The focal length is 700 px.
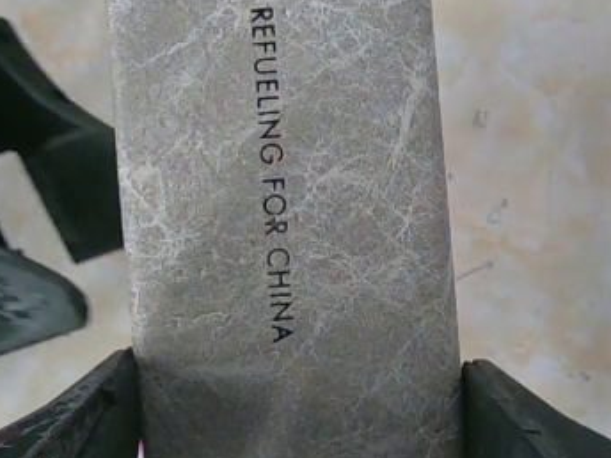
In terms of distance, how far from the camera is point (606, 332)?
23.8 cm

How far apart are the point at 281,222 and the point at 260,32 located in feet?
0.121

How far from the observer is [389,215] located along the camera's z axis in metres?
0.134

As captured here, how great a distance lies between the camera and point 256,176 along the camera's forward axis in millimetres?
136

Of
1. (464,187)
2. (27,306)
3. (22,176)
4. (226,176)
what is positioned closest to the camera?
(226,176)

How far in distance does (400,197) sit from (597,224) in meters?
0.141

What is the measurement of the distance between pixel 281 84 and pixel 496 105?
15.8 cm

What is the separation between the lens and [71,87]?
399mm

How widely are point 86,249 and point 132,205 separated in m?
0.152

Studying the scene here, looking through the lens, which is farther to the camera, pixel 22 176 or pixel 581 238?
pixel 22 176

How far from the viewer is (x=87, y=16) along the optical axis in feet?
1.317

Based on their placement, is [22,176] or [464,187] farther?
[22,176]

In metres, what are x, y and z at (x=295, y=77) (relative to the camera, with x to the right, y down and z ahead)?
(-0.002, -0.029, 0.136)

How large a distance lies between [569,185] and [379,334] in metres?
0.150

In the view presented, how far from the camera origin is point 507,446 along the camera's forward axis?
10.6cm

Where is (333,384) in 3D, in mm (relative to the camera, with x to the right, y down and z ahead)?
(5, 30, 133)

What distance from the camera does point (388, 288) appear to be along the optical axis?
0.134 metres

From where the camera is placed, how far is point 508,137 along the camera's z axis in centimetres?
26.8

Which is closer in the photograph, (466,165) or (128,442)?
(128,442)

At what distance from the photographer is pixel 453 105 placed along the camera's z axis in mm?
281

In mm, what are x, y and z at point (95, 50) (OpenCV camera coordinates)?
(-116, -98, 395)

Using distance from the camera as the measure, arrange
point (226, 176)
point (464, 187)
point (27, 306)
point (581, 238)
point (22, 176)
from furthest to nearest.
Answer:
point (22, 176) → point (464, 187) → point (581, 238) → point (27, 306) → point (226, 176)

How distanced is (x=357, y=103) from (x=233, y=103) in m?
0.024
